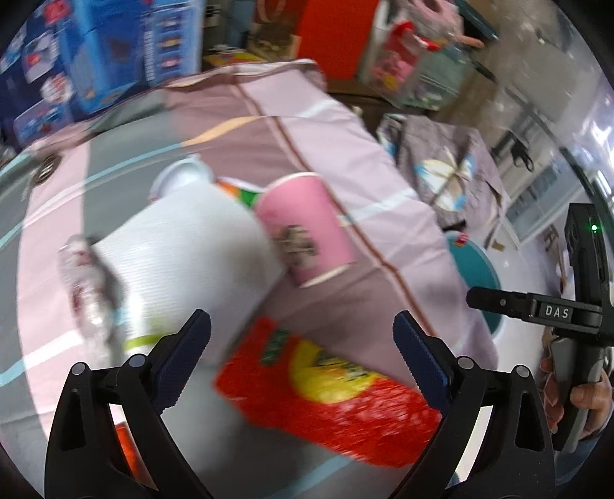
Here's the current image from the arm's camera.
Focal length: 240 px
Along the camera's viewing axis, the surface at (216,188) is 0.22 m out.
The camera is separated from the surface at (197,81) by 0.31 m.
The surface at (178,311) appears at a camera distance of 0.14 m.
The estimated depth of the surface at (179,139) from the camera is 0.29 m.
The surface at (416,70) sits 0.41 m from the camera.
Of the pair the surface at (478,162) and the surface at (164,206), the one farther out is the surface at (478,162).
